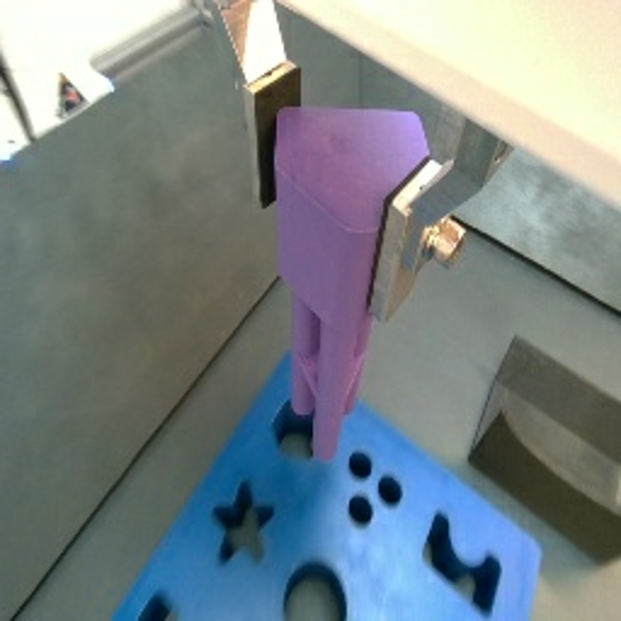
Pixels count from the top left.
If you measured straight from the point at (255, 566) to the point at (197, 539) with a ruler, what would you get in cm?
4.5 cm
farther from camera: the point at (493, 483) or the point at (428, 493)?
the point at (493, 483)
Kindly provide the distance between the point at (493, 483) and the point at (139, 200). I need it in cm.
37.4 cm
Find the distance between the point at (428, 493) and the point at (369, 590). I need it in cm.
7.1 cm
